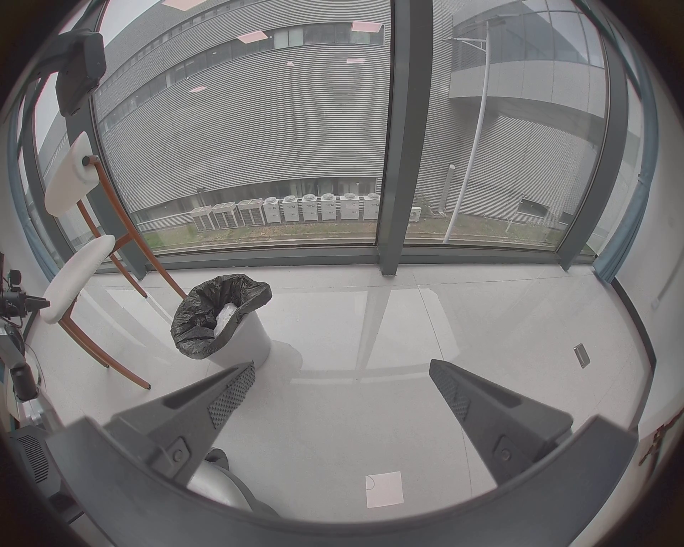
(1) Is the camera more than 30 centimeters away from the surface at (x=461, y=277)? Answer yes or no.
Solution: Yes.
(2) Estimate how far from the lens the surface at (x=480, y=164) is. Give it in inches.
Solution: 24 inches.
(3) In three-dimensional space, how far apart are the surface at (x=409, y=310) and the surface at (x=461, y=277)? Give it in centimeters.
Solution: 37 centimeters.
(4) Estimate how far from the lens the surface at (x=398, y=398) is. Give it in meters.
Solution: 0.46 meters.
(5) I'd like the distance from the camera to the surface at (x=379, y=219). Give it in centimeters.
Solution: 80 centimeters.
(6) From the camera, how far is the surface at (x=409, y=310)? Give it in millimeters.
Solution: 683 millimeters.
